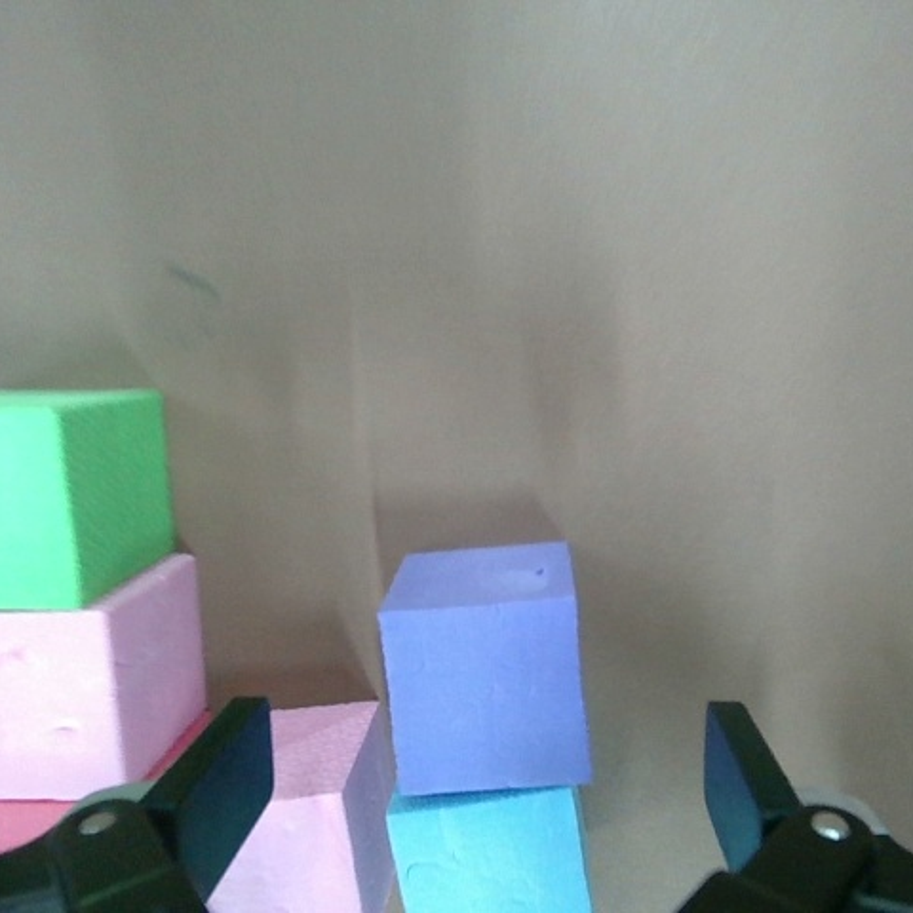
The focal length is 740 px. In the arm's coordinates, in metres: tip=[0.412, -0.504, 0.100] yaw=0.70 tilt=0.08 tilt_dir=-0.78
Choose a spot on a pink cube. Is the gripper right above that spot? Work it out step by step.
Pink cube: at (44, 704)
Spot straight below the gripper: (497, 658)
Error right in the picture ≈ -0.134 m
Error up in the picture ≈ -0.015 m
Picture right, in the arm's axes = (cos(yaw), sin(yaw)) = (cos(0.70), sin(0.70)) = (0.765, 0.644)
Picture up, in the arm's axes = (-sin(yaw), cos(yaw)) = (-0.644, 0.765)
Move = error right × picture right + error up × picture up = -0.134 × (0.765, 0.644) + (-0.015) × (-0.644, 0.765) = (-0.093, -0.098) m
New position = tip + move = (0.412, -0.504) + (-0.093, -0.098) = (0.319, -0.602) m
Length of the move = √((-0.093)² + (-0.098)²) = 0.135 m
Lined up (within 0.02 m)? 0.135 ≥ 0.02, so no
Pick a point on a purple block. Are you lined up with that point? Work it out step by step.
Purple block: at (480, 622)
Spot straight below the gripper: (497, 658)
Error right in the picture ≈ -0.004 m
Error up in the picture ≈ 0.010 m
Picture right, in the arm's axes = (cos(yaw), sin(yaw)) = (cos(0.70), sin(0.70)) = (0.765, 0.644)
Picture up, in the arm's axes = (-sin(yaw), cos(yaw)) = (-0.644, 0.765)
Move = error right × picture right + error up × picture up = -0.004 × (0.765, 0.644) + 0.010 × (-0.644, 0.765) = (-0.010, 0.005) m
New position = tip + move = (0.412, -0.504) + (-0.010, 0.005) = (0.402, -0.499) m
Length of the move = √((-0.010)² + 0.005²) = 0.011 m
Lined up (within 0.02 m)? 0.011 < 0.02, so yes
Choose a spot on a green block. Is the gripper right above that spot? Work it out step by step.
Green block: at (44, 485)
Spot straight below the gripper: (497, 658)
Error right in the picture ≈ -0.127 m
Error up in the picture ≈ 0.051 m
Picture right, in the arm's axes = (cos(yaw), sin(yaw)) = (cos(0.70), sin(0.70)) = (0.765, 0.644)
Picture up, in the arm's axes = (-sin(yaw), cos(yaw)) = (-0.644, 0.765)
Move = error right × picture right + error up × picture up = -0.127 × (0.765, 0.644) + 0.051 × (-0.644, 0.765) = (-0.130, -0.043) m
New position = tip + move = (0.412, -0.504) + (-0.130, -0.043) = (0.282, -0.547) m
Length of the move = √((-0.130)² + (-0.043)²) = 0.137 m
Lined up (within 0.02 m)? 0.137 ≥ 0.02, so no
